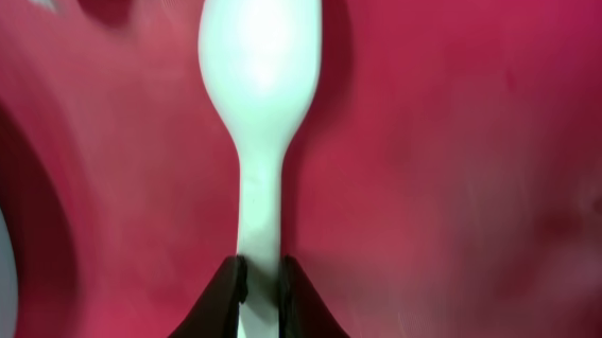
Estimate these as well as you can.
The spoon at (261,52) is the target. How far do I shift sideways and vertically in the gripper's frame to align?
0.1 centimetres right, then 5.8 centimetres up
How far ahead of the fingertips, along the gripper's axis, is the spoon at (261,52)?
1.0 centimetres
